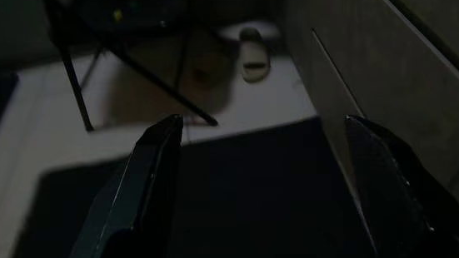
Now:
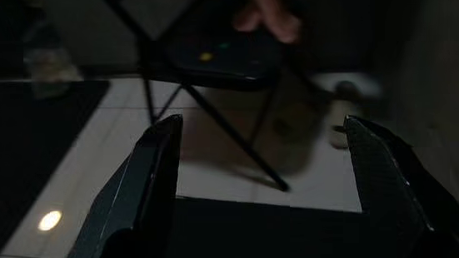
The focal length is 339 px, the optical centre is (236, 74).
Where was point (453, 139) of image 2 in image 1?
[326, 32]
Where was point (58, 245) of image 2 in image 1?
[3, 232]
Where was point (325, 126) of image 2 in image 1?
[237, 68]
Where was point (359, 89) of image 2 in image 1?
[259, 33]
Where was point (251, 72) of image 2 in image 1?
[162, 20]
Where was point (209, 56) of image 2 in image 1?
[121, 13]
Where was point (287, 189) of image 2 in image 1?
[217, 123]
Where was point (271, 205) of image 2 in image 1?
[204, 139]
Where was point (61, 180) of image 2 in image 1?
out of view
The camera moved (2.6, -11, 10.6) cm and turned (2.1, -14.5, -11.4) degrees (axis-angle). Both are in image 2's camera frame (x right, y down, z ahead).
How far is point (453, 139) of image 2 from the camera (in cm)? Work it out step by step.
Match in image 1: (326, 32)
Lens distortion: small
With the camera's turn undone = (326, 32) rotated by (-2.1, 14.5, 11.4) degrees = (432, 70)
Parallax in y = 70 - 139 = -69 px
Pixels from centre = 70 - 74 = -4 px
Depth = (focal length · move down - pixels from centre · move ahead) / parallax = (339 · (-11) - (-4) · 10.6) / (-69) = (-3729 - (-42.4)) / (-69) = -3686.6 / (-69) = 53.4 cm
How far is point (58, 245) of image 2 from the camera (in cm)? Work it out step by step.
Match in image 1: (3, 232)
Lens distortion: small
With the camera's turn undone = (3, 232) rotated by (-2.1, 14.5, 11.4) degrees = (87, 189)
Parallax in y = 189 - 245 = -56 px
Pixels from centre = 189 - 74 = 115 px
Depth = (focal length · move down - pixels from centre · move ahead) / parallax = (339 · (-11) - 115 · 10.6) / (-56) = (-3729 - 1219) / (-56) = -4948 / (-56) = 88.4 cm
